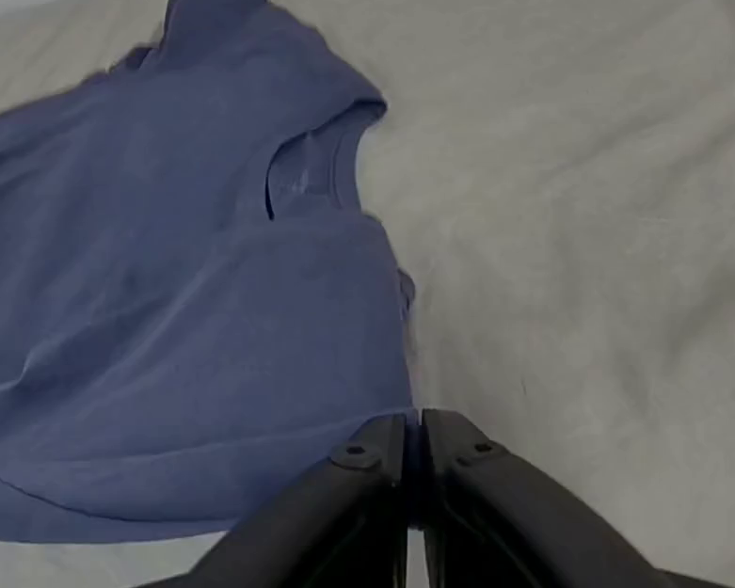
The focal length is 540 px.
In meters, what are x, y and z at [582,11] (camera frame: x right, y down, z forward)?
(0.199, -0.258, 0.421)

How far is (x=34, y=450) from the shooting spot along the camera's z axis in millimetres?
221

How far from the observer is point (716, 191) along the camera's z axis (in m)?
0.26

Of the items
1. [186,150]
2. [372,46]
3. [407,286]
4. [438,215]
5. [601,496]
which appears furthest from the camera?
[372,46]

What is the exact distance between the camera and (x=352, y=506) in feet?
0.26

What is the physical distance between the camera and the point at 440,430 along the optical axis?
10.0 cm

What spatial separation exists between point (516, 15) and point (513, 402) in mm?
380

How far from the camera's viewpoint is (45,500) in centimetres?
20.9

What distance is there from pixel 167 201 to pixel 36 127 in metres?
0.22

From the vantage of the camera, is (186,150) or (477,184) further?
(186,150)

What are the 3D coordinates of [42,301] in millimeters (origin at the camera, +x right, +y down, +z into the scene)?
(-197, 13, 293)

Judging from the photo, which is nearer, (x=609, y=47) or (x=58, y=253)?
(x=58, y=253)

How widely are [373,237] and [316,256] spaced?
0.03 metres

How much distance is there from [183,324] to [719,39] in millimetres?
465

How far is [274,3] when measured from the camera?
1.857 feet

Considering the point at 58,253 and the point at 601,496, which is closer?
the point at 601,496

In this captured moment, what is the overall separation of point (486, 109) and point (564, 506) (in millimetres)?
323

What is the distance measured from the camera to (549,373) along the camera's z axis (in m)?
0.22

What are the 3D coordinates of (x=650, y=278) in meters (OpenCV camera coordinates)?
(0.136, -0.003, 0.236)

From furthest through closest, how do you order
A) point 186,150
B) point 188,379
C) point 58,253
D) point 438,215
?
point 186,150, point 58,253, point 438,215, point 188,379

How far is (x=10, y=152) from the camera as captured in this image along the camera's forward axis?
40.7cm

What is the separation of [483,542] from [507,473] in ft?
0.04

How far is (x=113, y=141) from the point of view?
385mm
